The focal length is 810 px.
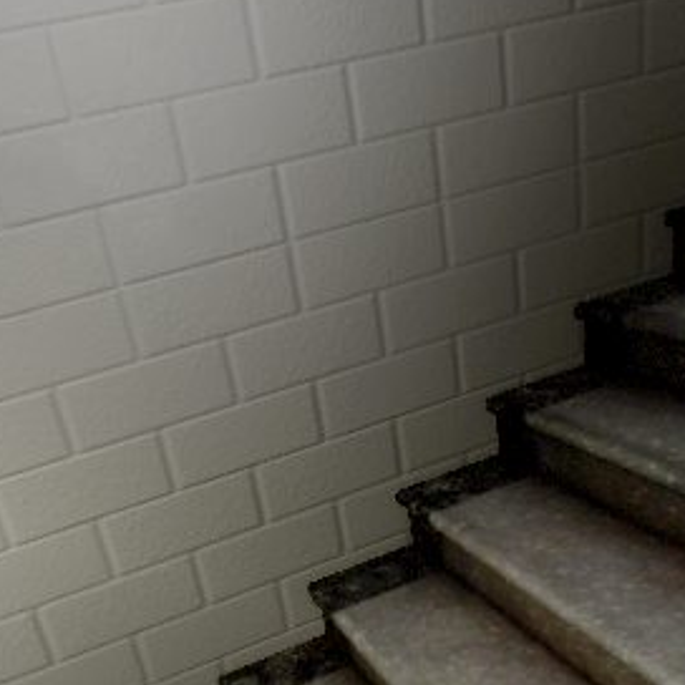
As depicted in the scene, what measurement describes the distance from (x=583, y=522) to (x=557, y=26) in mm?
1159

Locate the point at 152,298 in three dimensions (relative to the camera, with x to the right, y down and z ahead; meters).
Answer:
(-0.42, -0.08, 1.78)

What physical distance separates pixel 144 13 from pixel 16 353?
0.72 meters

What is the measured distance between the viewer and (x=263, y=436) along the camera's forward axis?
196cm

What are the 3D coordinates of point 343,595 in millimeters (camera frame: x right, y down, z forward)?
(0, 662, 2012)

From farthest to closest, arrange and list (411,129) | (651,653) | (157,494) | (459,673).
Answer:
1. (411,129)
2. (157,494)
3. (459,673)
4. (651,653)

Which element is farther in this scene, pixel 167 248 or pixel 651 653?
pixel 167 248

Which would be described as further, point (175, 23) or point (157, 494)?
point (157, 494)

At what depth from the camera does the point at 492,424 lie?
7.40 feet

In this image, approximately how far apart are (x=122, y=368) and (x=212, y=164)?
477 millimetres

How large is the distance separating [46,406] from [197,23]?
839 mm

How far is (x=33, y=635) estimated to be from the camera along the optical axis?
1.78 metres

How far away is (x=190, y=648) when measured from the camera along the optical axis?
197 cm

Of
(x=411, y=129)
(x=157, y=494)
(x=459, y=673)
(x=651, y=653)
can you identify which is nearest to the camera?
(x=651, y=653)

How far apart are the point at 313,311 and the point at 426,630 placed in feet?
2.63

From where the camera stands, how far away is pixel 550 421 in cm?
201

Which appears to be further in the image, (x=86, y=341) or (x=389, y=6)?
(x=389, y=6)

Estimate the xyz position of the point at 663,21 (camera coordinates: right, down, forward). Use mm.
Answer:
(767, -750, 2239)

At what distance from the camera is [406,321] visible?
2075 mm

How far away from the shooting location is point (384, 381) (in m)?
2.08

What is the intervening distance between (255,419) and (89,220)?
0.59 m

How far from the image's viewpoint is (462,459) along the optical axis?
7.33 feet

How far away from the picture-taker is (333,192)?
1.93 meters
